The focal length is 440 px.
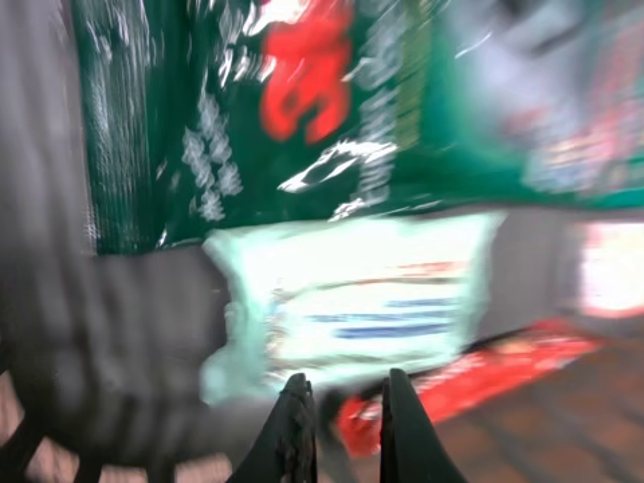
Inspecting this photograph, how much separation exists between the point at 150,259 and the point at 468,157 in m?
0.139

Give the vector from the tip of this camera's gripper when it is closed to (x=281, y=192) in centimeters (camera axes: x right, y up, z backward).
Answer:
(-2.3, 5.3, -7.8)

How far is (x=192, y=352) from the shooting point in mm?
179

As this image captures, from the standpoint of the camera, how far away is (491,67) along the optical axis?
7.25 inches

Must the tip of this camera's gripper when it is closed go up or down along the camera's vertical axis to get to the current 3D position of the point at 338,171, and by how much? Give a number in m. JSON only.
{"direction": "up", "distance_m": 0.062}

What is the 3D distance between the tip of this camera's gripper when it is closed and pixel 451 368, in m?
0.125

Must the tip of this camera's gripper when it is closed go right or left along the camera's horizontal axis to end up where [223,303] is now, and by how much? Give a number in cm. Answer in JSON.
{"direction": "left", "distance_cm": 4.7}

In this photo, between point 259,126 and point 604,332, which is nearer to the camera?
point 259,126

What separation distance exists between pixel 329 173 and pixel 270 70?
4.4 cm

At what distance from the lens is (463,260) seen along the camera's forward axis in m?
0.202

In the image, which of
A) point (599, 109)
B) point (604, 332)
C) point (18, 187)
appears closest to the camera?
point (18, 187)

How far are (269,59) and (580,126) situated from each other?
153mm

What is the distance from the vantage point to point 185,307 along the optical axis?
0.175 metres

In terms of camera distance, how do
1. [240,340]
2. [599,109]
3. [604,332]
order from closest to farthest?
[240,340], [599,109], [604,332]

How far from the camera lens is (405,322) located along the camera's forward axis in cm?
19.7

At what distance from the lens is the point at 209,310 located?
17.8 cm

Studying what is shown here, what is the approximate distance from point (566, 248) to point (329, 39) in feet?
0.542

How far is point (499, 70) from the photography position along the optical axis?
18.5 cm

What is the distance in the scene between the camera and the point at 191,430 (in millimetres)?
184

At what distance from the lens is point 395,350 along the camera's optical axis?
7.75 inches

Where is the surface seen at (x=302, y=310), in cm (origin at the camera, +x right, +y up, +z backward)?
(-0.8, -2.9, -18.5)

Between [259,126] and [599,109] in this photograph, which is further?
[599,109]

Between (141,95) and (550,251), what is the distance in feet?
0.672

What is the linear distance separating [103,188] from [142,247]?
24 mm

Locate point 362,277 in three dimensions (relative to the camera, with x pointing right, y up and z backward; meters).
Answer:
(0.018, -0.015, -0.189)

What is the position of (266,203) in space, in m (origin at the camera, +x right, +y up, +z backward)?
(-0.021, 0.015, -0.172)
